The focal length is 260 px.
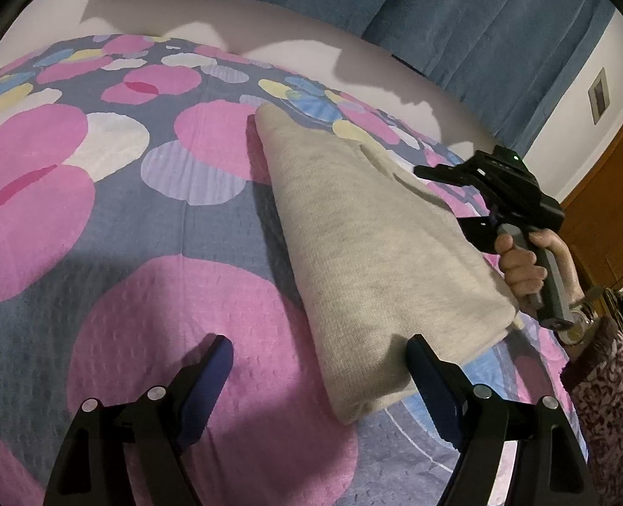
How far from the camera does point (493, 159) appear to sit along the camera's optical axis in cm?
19.5

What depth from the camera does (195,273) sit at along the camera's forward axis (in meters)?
0.12

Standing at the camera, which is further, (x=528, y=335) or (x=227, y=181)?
(x=528, y=335)

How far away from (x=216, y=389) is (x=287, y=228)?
10.0cm

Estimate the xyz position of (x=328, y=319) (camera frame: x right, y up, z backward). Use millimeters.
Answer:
(7, -30, -117)

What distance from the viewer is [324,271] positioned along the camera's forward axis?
5.11 inches

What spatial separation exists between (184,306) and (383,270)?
0.10m

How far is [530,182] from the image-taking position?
18.1 centimetres

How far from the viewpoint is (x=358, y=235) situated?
0.14 meters

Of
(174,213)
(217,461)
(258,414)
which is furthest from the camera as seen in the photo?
(174,213)

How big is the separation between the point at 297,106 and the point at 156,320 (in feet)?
1.24

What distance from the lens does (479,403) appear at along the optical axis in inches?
2.25

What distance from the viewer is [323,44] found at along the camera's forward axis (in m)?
0.53

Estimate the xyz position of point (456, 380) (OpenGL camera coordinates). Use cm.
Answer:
(4.9, -4.3, -7.2)

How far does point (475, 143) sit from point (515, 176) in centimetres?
97.6

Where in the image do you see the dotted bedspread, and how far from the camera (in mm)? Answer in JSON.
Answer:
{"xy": [116, 249], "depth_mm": 110}

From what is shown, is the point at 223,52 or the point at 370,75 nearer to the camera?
the point at 223,52

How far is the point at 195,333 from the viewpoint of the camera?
0.10 meters
